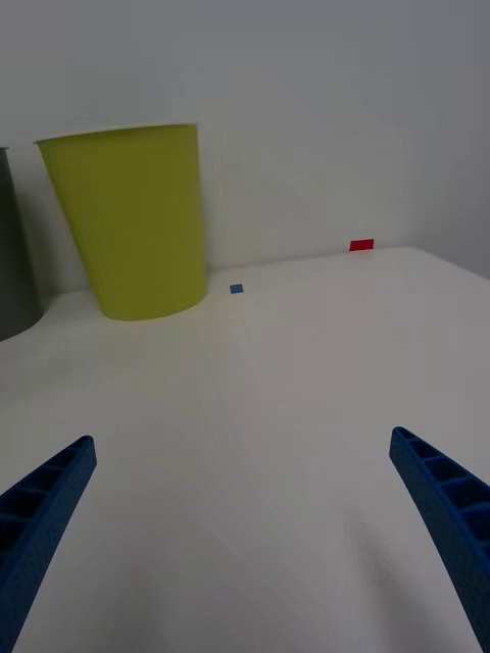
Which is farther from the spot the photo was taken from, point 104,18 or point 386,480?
point 104,18

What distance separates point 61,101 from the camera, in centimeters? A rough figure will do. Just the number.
55

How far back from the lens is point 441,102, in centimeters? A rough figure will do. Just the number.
61

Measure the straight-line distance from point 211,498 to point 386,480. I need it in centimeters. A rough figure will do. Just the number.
11

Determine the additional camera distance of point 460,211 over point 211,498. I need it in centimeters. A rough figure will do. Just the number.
44

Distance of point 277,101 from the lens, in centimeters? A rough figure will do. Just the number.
58

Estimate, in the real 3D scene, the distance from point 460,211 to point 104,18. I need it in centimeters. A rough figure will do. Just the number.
62

